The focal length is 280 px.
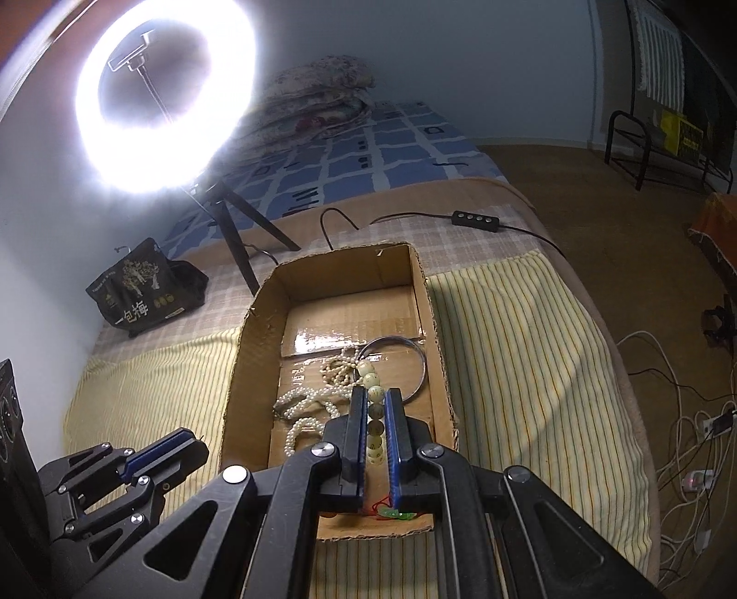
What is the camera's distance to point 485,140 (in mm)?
1324

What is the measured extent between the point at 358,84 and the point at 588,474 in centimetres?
113.5

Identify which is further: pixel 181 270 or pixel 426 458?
pixel 181 270

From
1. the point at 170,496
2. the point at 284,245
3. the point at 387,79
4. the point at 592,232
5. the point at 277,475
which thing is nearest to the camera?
the point at 277,475

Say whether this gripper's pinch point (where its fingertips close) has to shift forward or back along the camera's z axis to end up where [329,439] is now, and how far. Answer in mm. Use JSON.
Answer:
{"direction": "back", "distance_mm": 41}

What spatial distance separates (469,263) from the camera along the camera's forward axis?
335 millimetres

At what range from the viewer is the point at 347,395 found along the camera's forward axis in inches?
10.13

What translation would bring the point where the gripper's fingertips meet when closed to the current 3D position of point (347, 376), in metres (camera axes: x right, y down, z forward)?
(-0.024, 0.018, 0.146)

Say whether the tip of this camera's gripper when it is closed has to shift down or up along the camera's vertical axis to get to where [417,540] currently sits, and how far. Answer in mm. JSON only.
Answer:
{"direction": "down", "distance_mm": 139}

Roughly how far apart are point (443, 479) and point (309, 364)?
24.4 centimetres

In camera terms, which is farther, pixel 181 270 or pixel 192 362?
pixel 181 270

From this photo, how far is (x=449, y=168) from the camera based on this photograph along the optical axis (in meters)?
0.538

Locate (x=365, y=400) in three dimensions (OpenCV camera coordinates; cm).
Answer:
(-0.3, 3.2, 11.1)

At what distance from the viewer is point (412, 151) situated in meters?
0.651

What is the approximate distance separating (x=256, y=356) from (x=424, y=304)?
17.4 centimetres

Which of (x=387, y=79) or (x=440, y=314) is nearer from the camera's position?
(x=440, y=314)

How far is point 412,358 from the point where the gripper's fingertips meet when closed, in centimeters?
14.8

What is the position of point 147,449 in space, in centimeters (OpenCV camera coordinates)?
(-13.5, 7.8, 11.8)

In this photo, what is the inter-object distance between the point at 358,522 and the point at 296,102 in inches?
44.91

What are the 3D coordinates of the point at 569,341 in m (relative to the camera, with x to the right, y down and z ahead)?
(0.200, 0.021, 0.236)

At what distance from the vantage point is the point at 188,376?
329 millimetres

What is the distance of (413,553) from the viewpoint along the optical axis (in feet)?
0.549

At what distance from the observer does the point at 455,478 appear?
6.4 centimetres

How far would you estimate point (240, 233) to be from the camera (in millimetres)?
532

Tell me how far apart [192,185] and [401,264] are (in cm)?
30.1

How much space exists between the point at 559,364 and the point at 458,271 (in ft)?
0.531

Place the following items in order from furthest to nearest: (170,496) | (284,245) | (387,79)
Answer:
(387,79) > (284,245) > (170,496)
